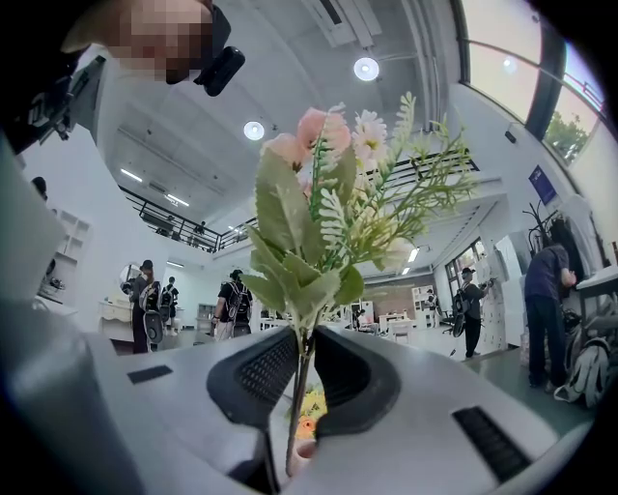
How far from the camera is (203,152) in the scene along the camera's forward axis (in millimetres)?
3872

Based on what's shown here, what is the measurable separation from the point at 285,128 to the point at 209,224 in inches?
243.80

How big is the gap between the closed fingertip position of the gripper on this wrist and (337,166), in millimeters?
130

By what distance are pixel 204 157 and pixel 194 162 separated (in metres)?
0.579

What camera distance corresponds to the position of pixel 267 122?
3.060m

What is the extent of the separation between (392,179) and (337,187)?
3.033 metres

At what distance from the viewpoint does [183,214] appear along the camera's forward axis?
21.149 ft

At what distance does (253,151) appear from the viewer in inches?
156.73

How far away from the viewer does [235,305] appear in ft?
6.375

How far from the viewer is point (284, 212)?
4.07 inches

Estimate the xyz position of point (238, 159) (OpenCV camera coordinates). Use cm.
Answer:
(-243.3, -315.0, 419.3)

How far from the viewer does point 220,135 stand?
136.02 inches

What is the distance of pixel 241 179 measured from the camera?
16.009 feet

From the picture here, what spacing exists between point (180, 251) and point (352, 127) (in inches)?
241.25

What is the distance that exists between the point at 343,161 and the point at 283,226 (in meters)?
0.078

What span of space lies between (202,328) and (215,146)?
6489mm

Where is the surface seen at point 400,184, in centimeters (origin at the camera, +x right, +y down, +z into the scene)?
(167.5, -124.5, 230.5)

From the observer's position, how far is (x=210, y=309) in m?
4.917

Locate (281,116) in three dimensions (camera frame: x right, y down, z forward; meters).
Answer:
(-0.724, -3.488, 2.942)
